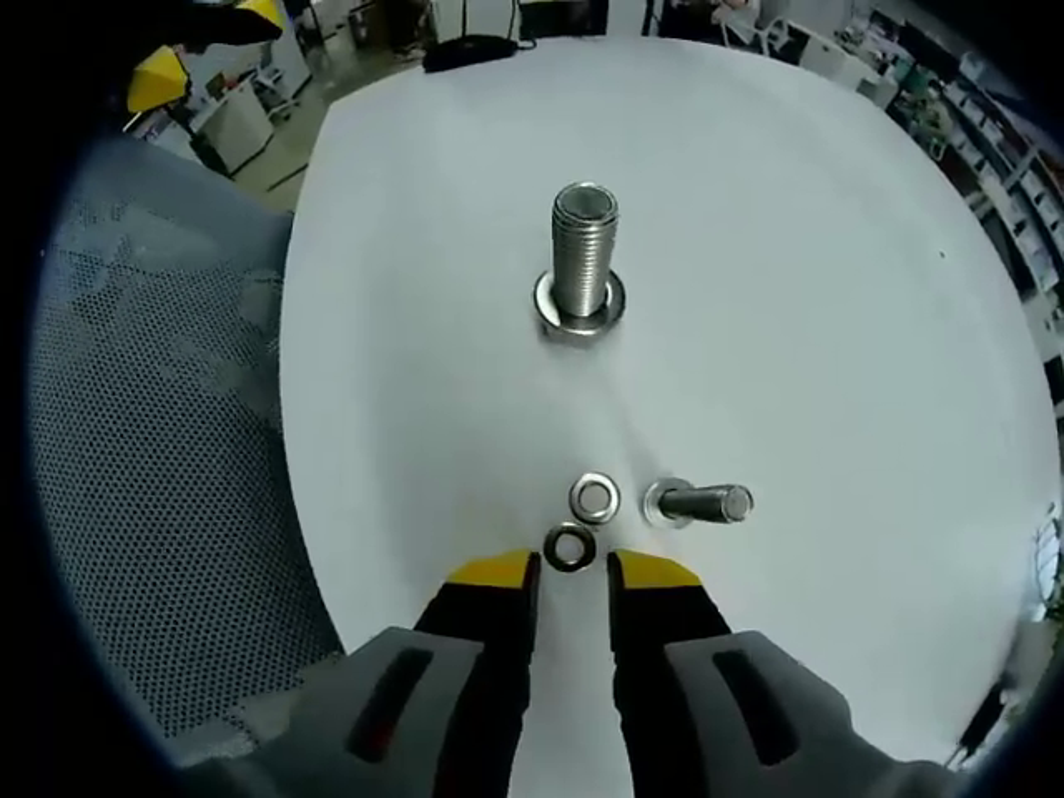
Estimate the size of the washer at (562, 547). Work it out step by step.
Physical size: about 1.9 cm
Opposite edges: (544, 547), (596, 547)
Size in the image = 596 - 544 = 52 px
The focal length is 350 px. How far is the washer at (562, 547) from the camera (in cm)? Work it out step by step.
Depth = focal length * physical size / size in the image = 350 * 1.9 / 52 = 12.8 cm
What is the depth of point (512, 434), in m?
0.135
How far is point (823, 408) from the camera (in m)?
0.136
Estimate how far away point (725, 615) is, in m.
0.112
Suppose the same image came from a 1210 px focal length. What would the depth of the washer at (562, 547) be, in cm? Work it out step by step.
Depth = focal length * physical size / size in the image = 1210 * 1.9 / 52 = 44.2 cm
